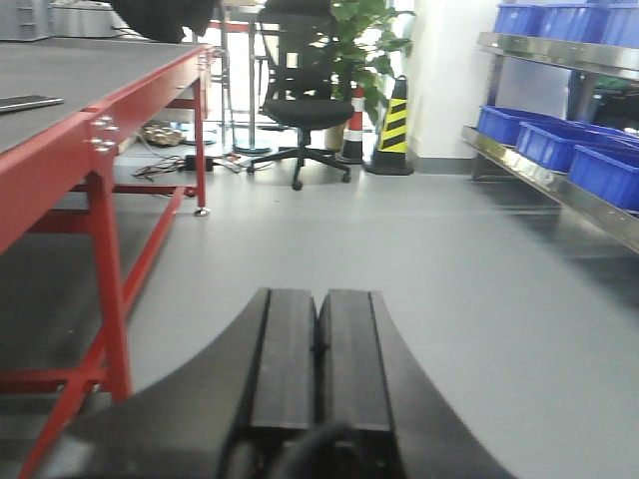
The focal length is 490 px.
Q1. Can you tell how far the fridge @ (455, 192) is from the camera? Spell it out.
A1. No fridge visible

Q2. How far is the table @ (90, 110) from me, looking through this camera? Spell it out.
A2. Three feet

